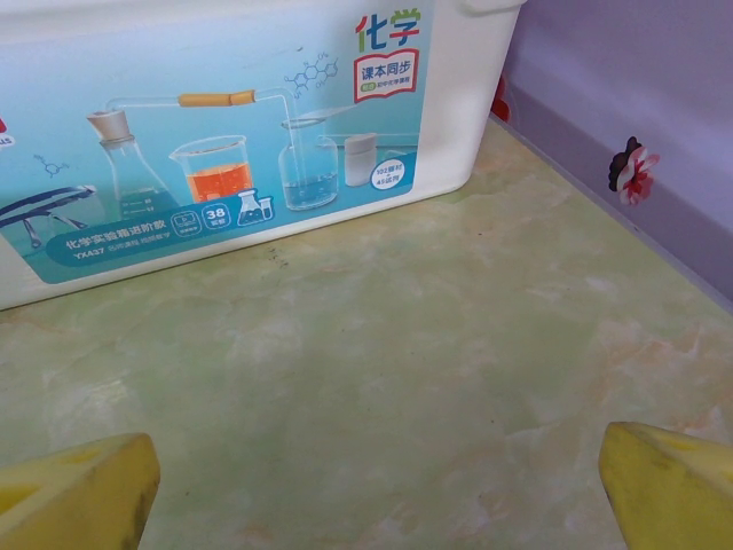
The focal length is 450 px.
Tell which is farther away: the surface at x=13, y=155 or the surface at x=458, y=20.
That's the surface at x=458, y=20.

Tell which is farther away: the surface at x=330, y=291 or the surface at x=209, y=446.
That's the surface at x=330, y=291.

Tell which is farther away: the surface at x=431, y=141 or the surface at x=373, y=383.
That's the surface at x=431, y=141.

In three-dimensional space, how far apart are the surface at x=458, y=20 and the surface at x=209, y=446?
The distance is about 0.195 m.

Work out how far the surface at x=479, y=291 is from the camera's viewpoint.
Roughly 0.217 m from the viewpoint.

